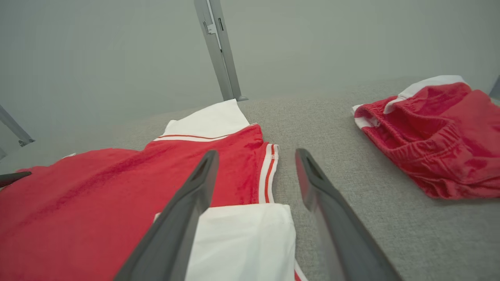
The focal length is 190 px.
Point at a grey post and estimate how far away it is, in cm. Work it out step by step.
Location: (218, 50)
Edges: (209, 53), (230, 47)
Apparent size = √((230 - 209)² + (53 - 47)²) = 22 px
Actual size ≈ 7.3 cm
Distance = focal length · actual size / apparent size = 190 · 7.3 / 22 = 63.0 cm
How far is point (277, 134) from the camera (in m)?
0.27
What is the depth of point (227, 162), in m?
0.23
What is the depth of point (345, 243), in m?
0.06
